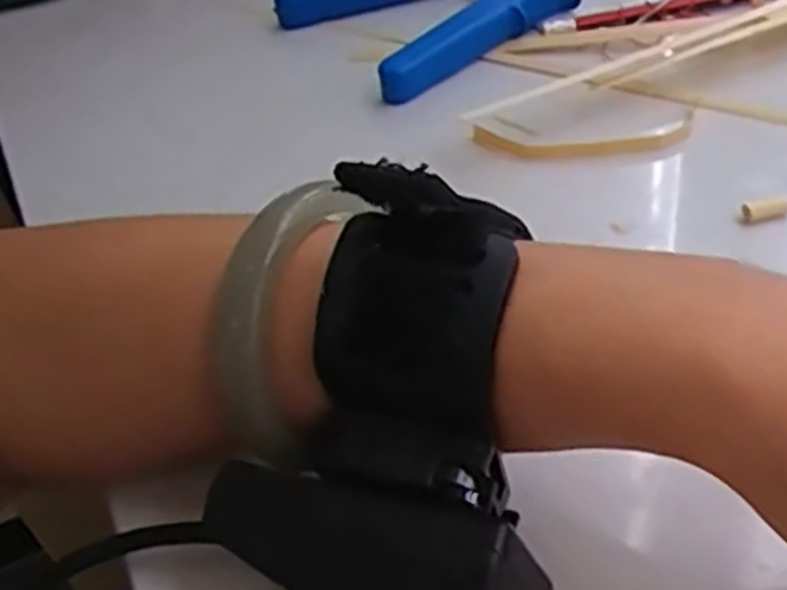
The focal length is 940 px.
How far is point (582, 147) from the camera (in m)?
0.34
